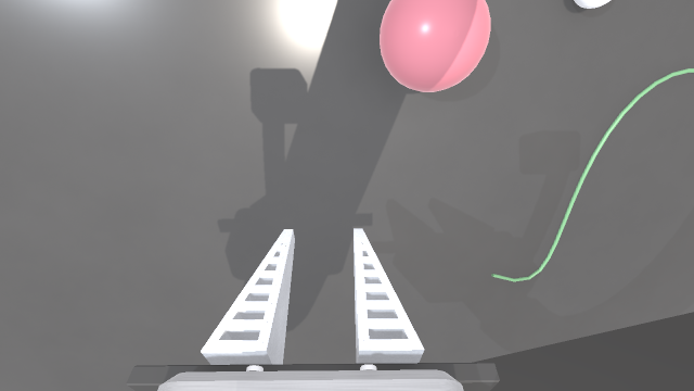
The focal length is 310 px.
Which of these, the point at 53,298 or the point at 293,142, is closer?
the point at 293,142

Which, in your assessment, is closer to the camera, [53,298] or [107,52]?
[107,52]

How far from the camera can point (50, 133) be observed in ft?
0.727

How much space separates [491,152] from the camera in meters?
0.274

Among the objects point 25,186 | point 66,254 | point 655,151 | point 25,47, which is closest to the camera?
point 25,47

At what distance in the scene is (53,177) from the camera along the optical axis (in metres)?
0.234

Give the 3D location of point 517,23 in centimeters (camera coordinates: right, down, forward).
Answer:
(12.7, -12.8, 23.3)

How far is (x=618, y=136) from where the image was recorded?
285mm

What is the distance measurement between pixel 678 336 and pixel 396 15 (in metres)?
0.715

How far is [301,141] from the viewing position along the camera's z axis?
248 millimetres

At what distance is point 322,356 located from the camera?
1.149 feet

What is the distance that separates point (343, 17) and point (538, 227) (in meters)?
0.267

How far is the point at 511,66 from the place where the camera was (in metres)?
0.246

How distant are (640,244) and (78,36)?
0.537 meters

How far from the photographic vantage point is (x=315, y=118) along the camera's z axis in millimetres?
242

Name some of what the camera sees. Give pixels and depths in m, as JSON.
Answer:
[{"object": "ball", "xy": [434, 41], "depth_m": 0.170}]

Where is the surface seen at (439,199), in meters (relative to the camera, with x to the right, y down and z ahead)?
(0.085, 0.003, 0.287)

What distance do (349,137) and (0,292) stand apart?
0.323 m
